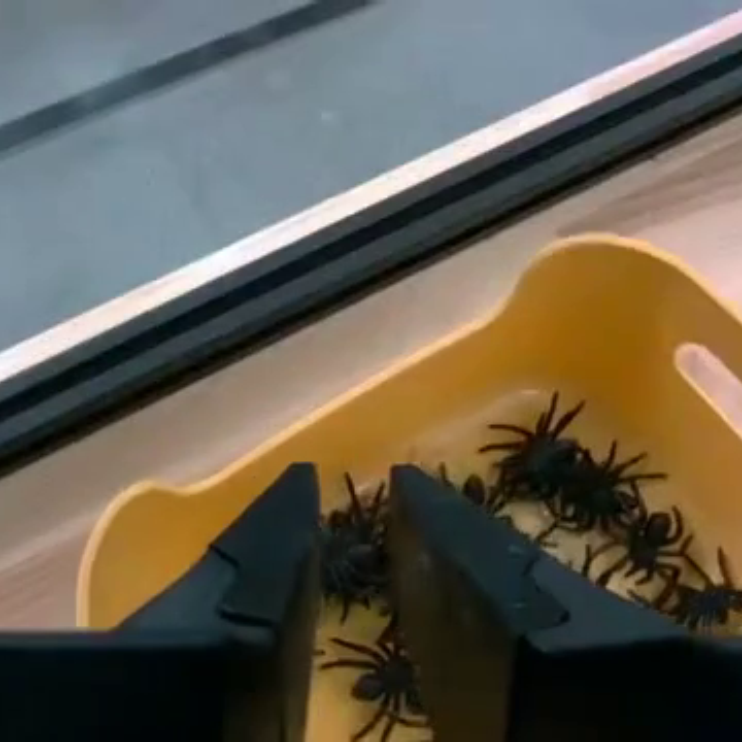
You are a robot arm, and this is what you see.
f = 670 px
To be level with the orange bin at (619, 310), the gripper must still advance 6.6 cm.
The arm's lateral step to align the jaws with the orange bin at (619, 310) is 7.1 cm to the right.
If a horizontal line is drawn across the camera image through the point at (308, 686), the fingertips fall above it.
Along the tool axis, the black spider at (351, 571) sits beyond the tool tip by 5.2 cm.
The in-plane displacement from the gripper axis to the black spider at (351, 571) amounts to 0.5 cm to the right and 5.4 cm down.
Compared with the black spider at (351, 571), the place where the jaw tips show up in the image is higher.
